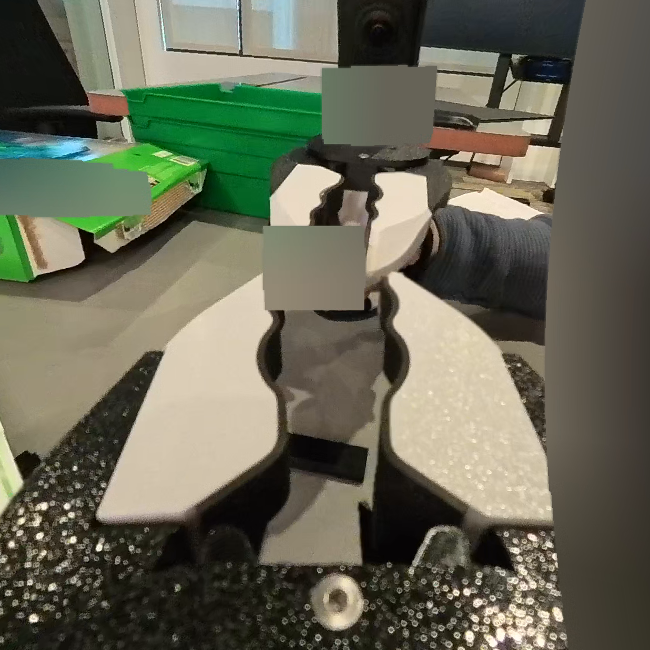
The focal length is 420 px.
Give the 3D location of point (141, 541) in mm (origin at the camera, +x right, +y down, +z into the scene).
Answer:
(-26, 30, 61)

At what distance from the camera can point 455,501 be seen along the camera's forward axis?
6.6 cm

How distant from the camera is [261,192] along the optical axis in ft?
1.64

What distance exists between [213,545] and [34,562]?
0.078 ft

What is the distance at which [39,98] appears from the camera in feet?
3.79

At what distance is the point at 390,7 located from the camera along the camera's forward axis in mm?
203

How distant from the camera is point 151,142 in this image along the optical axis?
0.51 meters

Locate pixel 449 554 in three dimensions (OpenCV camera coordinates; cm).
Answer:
(1.7, 3.1, 5.8)

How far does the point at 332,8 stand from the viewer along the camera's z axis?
3.43 meters

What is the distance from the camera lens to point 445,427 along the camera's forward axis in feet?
0.25

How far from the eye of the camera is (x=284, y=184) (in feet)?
0.68

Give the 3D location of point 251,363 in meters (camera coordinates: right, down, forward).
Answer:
(-0.016, 0.008, 0.091)

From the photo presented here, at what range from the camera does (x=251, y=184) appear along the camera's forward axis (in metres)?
0.50

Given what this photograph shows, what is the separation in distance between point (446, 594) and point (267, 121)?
47.4 cm
